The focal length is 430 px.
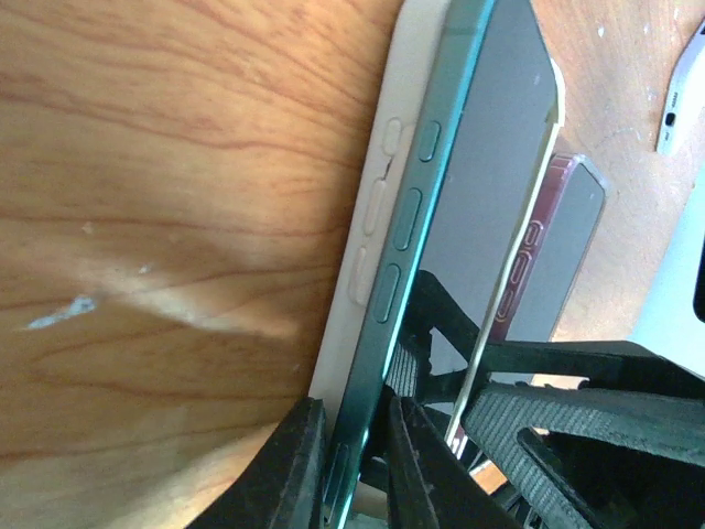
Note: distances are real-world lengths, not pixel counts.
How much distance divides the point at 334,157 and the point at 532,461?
0.328ft

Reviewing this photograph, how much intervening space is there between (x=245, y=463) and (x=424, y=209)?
0.224ft

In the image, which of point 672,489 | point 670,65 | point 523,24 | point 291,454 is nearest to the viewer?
point 291,454

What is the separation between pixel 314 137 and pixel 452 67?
2.7 centimetres

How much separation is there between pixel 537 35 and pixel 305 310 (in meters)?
0.080

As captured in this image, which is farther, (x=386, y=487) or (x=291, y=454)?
(x=386, y=487)

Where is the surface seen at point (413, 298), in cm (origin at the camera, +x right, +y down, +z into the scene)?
(1.4, 0.7, 9.1)

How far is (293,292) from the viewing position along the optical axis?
0.297 feet

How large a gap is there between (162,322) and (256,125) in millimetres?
36

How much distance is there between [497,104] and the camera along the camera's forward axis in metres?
0.093

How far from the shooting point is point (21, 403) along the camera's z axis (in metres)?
0.058

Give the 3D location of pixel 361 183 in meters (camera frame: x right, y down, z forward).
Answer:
(0.003, -0.017, 0.089)

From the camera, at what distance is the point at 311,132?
80 millimetres

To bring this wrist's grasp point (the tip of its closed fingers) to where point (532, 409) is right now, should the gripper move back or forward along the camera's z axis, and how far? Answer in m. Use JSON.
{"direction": "forward", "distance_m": 0.023}

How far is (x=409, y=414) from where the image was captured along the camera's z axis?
80 mm

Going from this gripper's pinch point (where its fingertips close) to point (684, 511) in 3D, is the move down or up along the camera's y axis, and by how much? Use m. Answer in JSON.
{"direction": "down", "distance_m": 0.031}

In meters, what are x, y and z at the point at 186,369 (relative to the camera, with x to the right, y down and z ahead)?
(-0.029, 0.019, 0.077)

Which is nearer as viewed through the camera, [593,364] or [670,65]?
[593,364]

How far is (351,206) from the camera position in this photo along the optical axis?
3.75 inches

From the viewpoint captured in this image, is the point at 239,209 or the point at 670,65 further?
the point at 670,65

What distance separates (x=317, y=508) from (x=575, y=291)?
257 mm

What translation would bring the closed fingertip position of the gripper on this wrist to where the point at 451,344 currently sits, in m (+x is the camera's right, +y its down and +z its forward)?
(0.027, -0.013, 0.025)

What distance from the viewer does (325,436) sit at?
9.1 centimetres

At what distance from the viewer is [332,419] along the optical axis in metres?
0.093

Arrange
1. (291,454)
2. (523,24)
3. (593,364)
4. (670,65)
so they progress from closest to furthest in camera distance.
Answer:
(291,454) < (523,24) < (593,364) < (670,65)

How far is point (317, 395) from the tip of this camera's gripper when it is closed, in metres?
0.010

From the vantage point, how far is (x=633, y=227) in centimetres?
37.3
